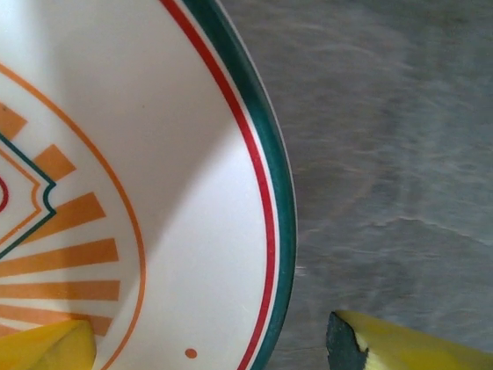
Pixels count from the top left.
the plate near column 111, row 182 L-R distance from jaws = Left by 0.02 metres
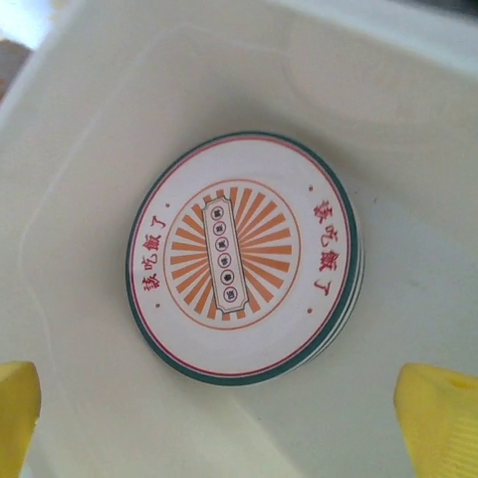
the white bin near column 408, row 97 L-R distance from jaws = Right by 0.07 metres
